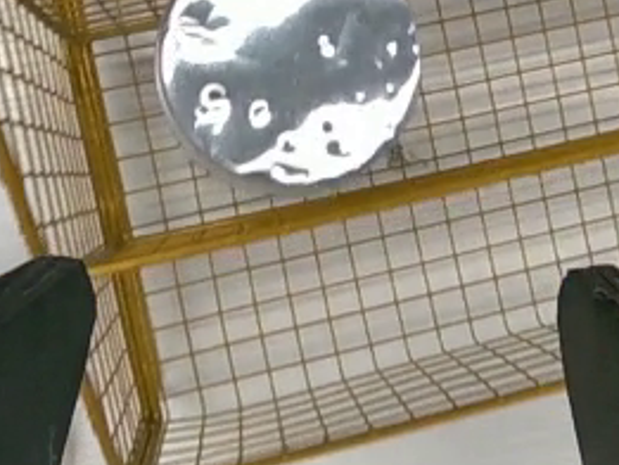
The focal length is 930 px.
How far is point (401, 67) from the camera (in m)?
0.204
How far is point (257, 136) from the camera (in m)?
0.198
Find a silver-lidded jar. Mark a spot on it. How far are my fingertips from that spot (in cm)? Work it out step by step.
Where the fingertips would meet: at (321, 279), depth ≈ 14.9 cm
Silver-lidded jar: at (290, 55), depth ≈ 19.9 cm
Ahead = object depth - fingertip depth = 19.9 - 14.9 = 5.0 cm
Right of the fingertips ≈ -0.9 cm
Down from the fingertips ≈ -4.2 cm
Straight-line distance = √(ahead² + right² + down²) = √(5.0² + (-0.9)² + (-4.2)²) = 6.6 cm
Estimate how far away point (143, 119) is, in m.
0.375
